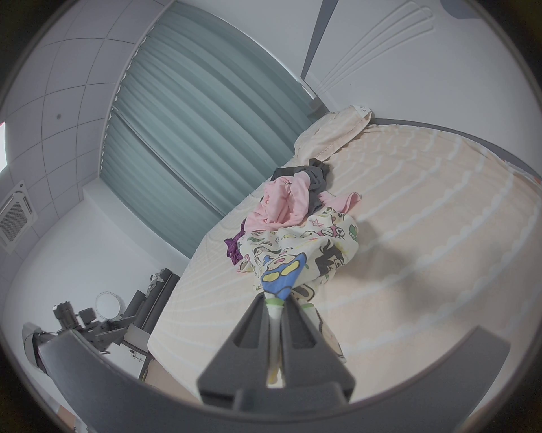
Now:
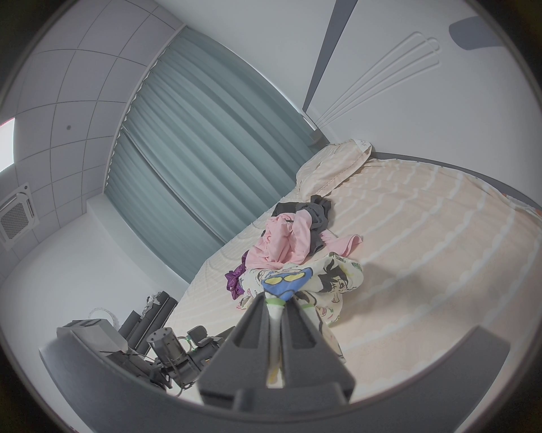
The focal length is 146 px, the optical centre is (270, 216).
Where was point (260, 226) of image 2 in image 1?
[258, 195]
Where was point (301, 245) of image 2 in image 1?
[300, 205]
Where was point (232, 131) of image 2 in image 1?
[228, 101]
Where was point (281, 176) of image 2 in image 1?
[280, 147]
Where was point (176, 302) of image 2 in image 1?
[179, 277]
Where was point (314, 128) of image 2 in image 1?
[313, 97]
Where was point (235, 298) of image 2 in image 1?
[235, 263]
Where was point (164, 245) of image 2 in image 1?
[163, 223]
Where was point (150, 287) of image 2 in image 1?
[153, 265]
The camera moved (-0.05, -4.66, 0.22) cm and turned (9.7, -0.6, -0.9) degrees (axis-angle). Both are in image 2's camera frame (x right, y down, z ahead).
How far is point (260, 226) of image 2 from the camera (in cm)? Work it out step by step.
In image 1: (258, 195)
Lens distortion: small
Without the rotation = (258, 195) rotated by (-9.7, 0.6, 0.9) degrees = (260, 220)
Disparity in y = 220 - 226 = -6 px, too small to triangulate
Depth by eye ≈ 112.7 cm
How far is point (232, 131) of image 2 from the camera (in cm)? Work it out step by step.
In image 1: (228, 101)
Lens distortion: too large to triangulate
Depth by eye ≈ 138.7 cm
